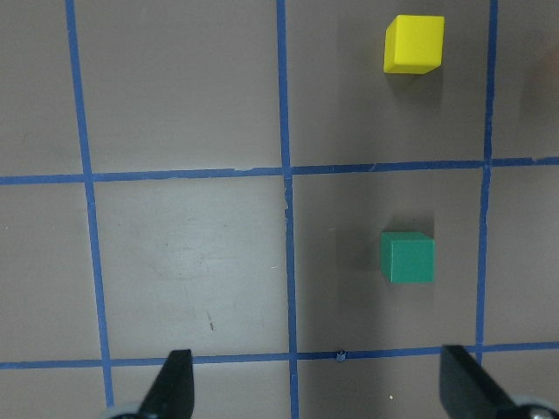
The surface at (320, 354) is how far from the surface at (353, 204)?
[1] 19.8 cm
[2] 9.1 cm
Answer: [1]
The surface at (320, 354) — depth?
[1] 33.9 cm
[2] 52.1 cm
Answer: [2]
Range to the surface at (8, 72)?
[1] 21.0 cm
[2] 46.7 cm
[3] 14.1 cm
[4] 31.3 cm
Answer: [2]
